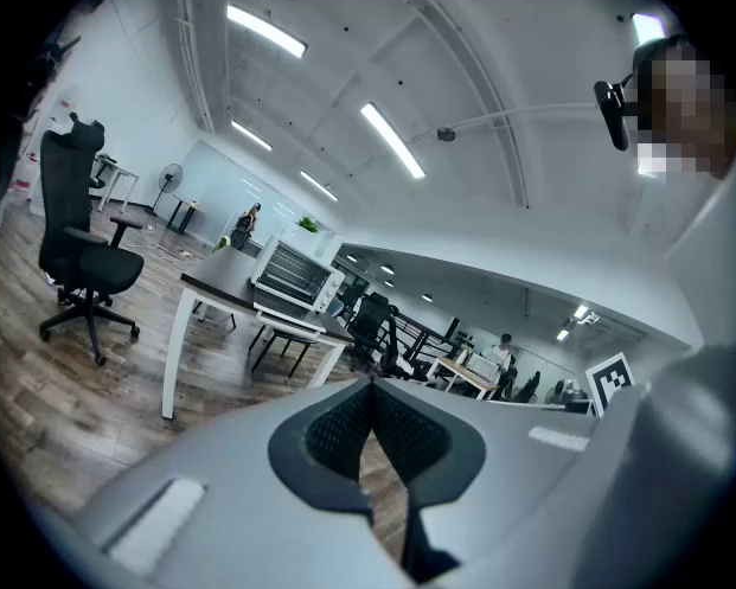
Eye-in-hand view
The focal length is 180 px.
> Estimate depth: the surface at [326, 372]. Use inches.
approx. 36.2 inches
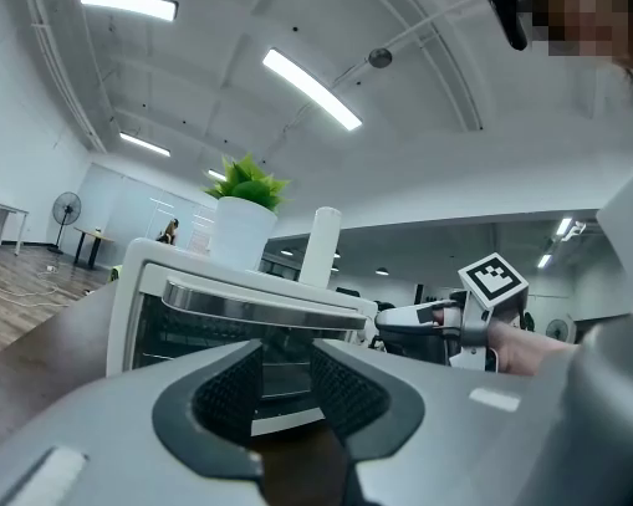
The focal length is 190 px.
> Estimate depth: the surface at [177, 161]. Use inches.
approx. 152.5 inches
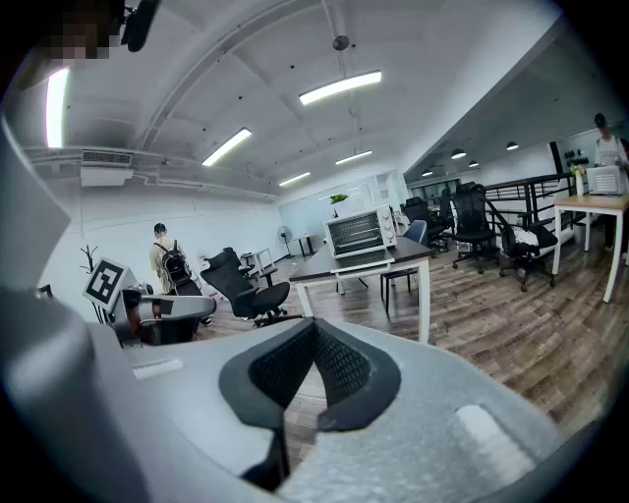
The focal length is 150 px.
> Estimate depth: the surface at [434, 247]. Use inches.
approx. 99.4 inches
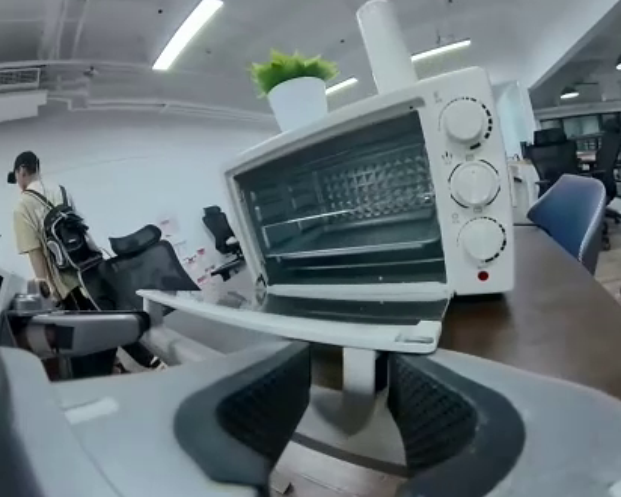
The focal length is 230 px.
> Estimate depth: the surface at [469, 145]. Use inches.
approx. 6.9 inches
